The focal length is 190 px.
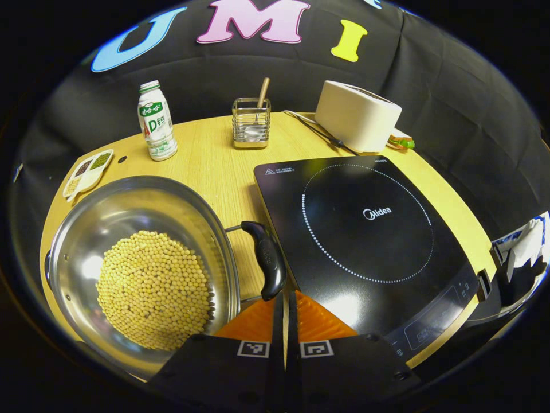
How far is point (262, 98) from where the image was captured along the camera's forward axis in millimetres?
344

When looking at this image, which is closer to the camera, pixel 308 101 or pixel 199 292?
pixel 199 292

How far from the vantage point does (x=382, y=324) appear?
0.112 metres

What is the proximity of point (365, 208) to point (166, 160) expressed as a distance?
0.388 meters

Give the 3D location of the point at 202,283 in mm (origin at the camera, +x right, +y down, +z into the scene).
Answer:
(-81, 95, 175)

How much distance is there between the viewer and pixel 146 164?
0.325 metres

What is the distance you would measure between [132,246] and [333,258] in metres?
0.251

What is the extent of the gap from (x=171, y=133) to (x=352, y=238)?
1.273 feet

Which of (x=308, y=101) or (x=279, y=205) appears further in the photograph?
(x=308, y=101)

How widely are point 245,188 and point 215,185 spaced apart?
5.2 centimetres

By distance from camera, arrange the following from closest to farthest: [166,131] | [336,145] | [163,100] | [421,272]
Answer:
[421,272] → [163,100] → [166,131] → [336,145]

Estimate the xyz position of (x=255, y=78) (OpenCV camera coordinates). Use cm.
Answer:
(-7.6, -52.0, 50.3)

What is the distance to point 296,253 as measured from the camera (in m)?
0.164

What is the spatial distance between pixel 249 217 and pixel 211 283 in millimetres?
116

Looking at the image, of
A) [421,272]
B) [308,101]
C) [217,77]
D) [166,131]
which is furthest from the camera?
[308,101]

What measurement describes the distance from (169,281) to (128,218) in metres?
0.116

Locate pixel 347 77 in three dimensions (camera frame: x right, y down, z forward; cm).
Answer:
(30.9, -65.2, 57.2)

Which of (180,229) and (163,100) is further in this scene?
(163,100)

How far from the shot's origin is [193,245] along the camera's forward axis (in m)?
0.194

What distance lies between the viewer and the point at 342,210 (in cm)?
19.9

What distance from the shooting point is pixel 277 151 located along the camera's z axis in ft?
1.242

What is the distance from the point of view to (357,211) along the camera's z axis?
7.79 inches

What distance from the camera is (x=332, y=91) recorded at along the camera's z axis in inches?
14.13
